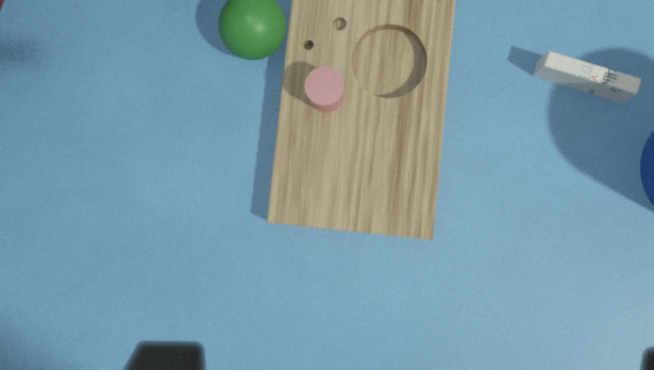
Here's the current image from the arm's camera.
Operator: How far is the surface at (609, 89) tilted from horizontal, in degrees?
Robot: 89
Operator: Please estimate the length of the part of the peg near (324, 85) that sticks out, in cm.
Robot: 2.4
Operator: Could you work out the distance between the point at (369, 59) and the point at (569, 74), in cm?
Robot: 12.3
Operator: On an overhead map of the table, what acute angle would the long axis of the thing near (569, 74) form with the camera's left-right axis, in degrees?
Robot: 18
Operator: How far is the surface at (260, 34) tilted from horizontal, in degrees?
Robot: 39
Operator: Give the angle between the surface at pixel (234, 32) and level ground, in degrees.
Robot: 36
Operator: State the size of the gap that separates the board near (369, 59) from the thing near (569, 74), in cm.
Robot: 5.6
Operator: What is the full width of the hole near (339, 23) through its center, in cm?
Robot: 0.9
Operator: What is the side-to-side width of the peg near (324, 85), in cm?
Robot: 2.3
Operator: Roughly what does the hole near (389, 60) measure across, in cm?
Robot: 4.7
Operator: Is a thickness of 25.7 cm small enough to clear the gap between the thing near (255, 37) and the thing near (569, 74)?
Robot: No.
